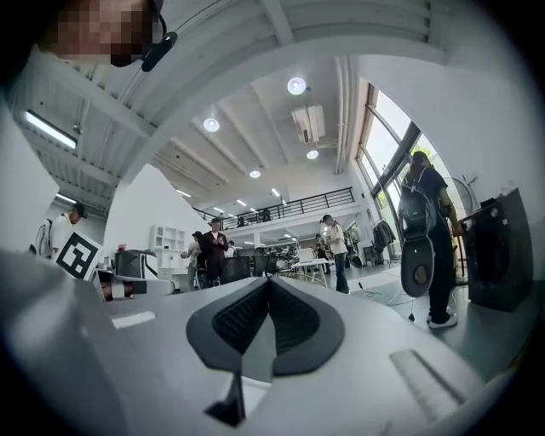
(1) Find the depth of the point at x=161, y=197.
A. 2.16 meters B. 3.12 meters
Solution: B. 3.12 meters
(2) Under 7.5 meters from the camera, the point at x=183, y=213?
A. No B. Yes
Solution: B. Yes
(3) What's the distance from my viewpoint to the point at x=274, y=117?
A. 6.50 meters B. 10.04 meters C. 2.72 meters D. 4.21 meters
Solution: D. 4.21 meters
